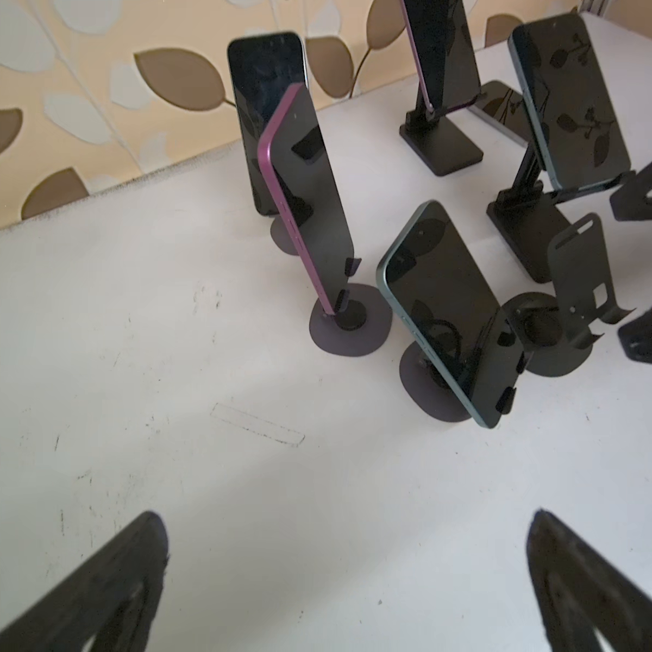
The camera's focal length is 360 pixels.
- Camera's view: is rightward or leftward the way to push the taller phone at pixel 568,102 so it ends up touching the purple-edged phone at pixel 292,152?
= leftward
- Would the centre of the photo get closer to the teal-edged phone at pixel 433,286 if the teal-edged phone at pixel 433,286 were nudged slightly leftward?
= yes
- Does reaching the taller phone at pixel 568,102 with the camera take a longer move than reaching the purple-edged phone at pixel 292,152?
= yes
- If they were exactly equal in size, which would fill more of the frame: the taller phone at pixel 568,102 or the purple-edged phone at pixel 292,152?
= the purple-edged phone
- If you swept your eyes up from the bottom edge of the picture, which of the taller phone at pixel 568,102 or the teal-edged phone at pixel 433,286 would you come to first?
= the teal-edged phone
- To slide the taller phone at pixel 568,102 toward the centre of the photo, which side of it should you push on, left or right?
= right
